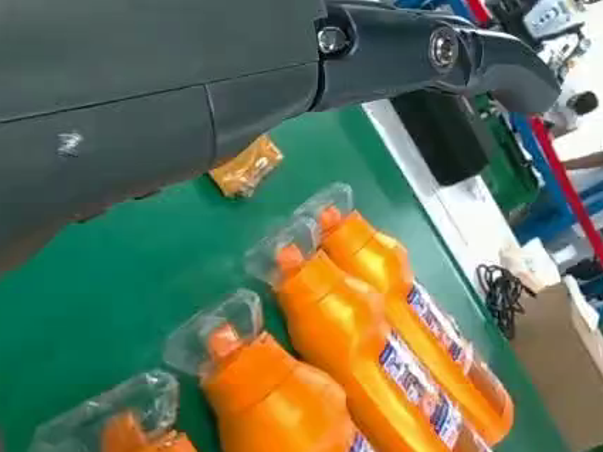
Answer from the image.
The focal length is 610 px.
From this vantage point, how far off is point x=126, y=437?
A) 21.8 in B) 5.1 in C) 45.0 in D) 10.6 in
D
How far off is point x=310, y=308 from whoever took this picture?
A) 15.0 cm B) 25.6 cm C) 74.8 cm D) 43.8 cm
D
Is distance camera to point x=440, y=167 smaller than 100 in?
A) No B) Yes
B
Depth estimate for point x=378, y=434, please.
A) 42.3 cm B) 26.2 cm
A
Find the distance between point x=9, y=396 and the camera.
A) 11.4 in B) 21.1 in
A
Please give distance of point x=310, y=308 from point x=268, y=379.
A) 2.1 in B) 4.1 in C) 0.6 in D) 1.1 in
B
